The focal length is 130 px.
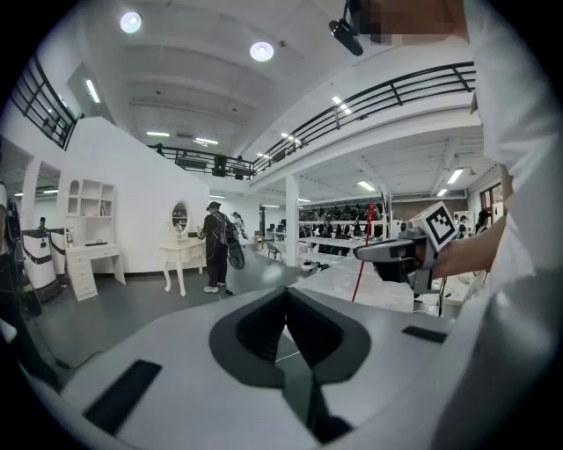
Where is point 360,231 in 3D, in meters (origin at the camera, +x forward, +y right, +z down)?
(2.638, 1.631, 0.156)

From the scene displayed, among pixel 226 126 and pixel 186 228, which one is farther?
pixel 226 126

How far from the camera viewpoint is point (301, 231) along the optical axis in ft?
16.395

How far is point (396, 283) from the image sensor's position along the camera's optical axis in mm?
692

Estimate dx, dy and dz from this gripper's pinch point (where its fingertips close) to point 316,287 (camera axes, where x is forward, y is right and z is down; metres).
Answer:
(0.674, 0.194, 0.349)

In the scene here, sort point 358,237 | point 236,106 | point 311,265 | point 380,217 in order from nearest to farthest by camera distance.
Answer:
1. point 380,217
2. point 358,237
3. point 311,265
4. point 236,106

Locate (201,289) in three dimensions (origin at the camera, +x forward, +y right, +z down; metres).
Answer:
(1.976, -1.456, 1.145)

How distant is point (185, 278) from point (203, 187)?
6.960 ft

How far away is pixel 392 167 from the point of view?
2822 millimetres

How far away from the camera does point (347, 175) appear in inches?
150.09

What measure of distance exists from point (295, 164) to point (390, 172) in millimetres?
2843

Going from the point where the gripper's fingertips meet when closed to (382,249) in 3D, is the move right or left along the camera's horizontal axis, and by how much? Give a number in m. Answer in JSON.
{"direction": "right", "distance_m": 0.165}

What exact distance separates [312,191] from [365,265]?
4.945 metres

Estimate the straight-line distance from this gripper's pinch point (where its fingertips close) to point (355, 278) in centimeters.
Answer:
98.7

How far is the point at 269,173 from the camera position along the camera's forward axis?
3.924 m

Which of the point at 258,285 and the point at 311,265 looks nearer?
the point at 258,285

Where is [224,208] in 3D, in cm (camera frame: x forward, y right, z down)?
(539.3, -254.1, -67.0)

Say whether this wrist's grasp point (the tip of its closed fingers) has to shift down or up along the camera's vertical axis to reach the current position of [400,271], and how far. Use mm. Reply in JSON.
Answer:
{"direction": "down", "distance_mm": 37}

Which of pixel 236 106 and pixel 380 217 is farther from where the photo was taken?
pixel 236 106

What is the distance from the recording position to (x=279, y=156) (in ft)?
13.807

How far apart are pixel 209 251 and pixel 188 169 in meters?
3.906

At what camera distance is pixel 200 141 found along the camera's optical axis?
5.890m

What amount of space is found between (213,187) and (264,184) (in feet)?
6.355

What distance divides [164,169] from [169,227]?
1.265 m

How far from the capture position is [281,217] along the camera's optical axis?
257.44 inches

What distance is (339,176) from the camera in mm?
3933

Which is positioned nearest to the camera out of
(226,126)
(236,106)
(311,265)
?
(311,265)
